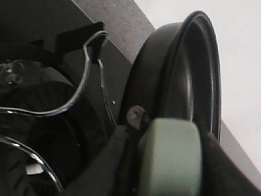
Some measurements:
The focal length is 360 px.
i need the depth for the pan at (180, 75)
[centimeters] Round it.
Depth: 28 cm.
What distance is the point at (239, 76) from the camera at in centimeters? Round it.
Close to 63 cm.
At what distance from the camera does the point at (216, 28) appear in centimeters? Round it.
I'd say 53 cm.
